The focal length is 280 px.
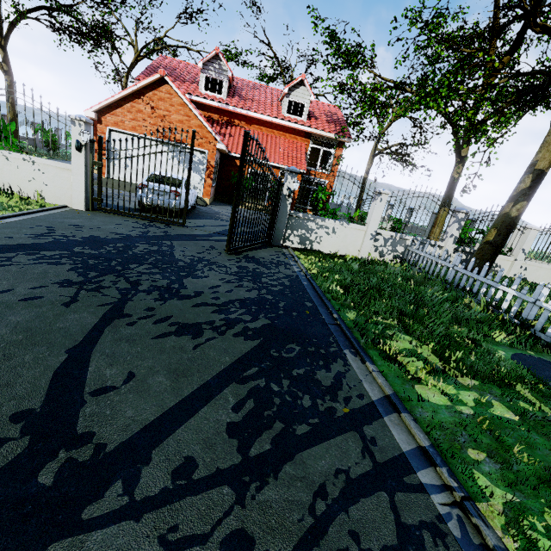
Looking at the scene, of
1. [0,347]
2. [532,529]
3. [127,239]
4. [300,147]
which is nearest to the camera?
[532,529]

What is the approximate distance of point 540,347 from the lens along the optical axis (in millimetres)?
5309

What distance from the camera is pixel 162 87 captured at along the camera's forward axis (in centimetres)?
1398

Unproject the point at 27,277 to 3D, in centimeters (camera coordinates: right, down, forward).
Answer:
(-353, 3, 392)

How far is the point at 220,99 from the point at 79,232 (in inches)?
677

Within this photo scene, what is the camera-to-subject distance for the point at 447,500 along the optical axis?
2.15 metres

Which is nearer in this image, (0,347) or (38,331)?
(0,347)

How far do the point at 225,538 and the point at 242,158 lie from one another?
643 cm

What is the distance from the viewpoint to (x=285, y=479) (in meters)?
2.01

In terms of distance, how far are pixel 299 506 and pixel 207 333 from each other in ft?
7.08

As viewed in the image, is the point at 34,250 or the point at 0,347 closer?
the point at 0,347

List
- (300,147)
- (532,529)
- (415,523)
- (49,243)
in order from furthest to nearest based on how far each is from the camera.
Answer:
(300,147)
(49,243)
(532,529)
(415,523)

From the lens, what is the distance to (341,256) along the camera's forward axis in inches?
385

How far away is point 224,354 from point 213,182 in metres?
16.2

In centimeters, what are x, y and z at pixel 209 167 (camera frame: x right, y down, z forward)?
(-371, -609, 1552)

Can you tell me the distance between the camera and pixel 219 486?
6.13ft

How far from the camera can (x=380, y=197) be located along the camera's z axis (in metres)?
9.55

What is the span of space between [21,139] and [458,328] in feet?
106

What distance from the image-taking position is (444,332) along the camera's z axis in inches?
190

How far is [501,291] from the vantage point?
6648 mm

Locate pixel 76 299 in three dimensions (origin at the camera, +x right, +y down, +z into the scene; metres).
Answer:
(-2.65, 0.31, 3.66)

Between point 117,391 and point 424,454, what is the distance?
2820 mm

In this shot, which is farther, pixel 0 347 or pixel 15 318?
pixel 15 318
